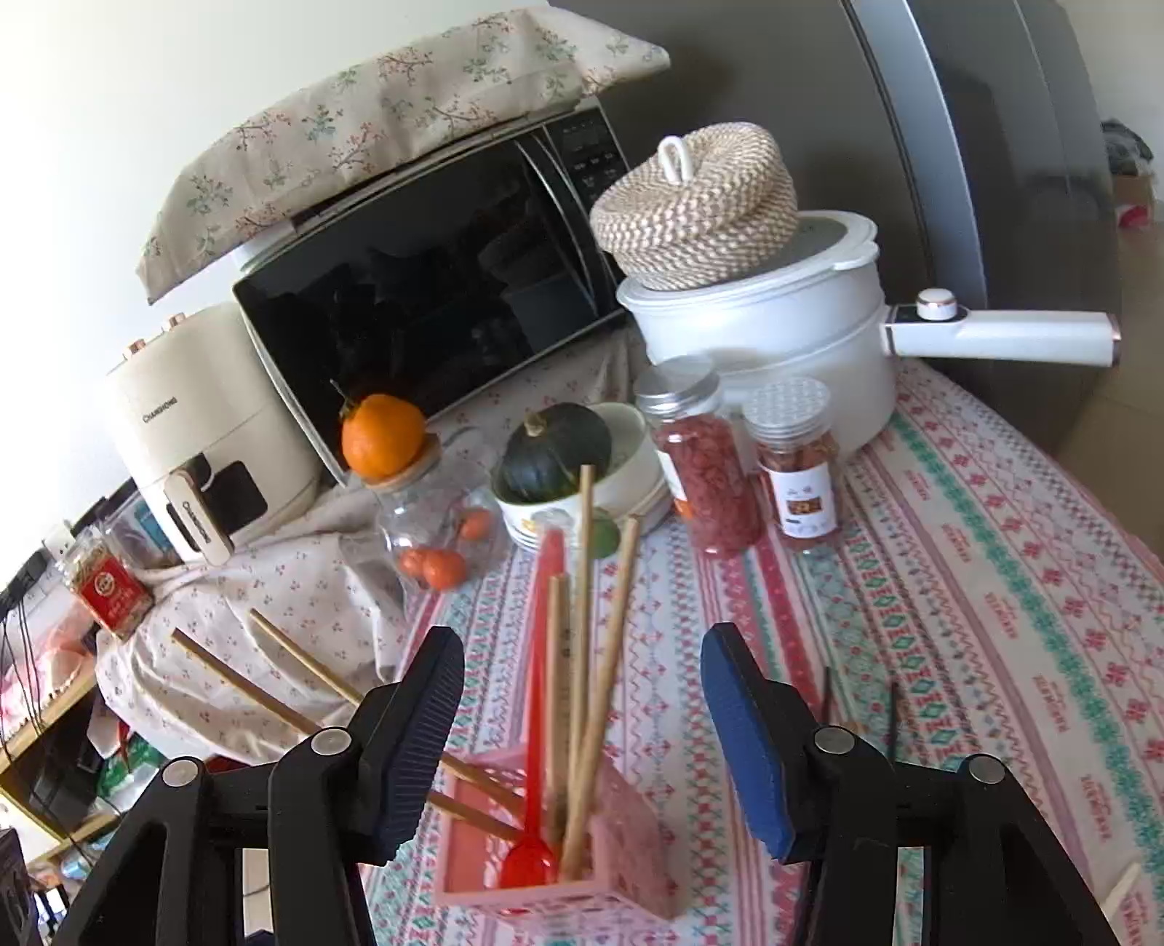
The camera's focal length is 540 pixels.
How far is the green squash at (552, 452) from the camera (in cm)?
47.8
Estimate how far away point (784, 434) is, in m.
0.31
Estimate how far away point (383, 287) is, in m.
0.50
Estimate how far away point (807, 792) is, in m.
0.07
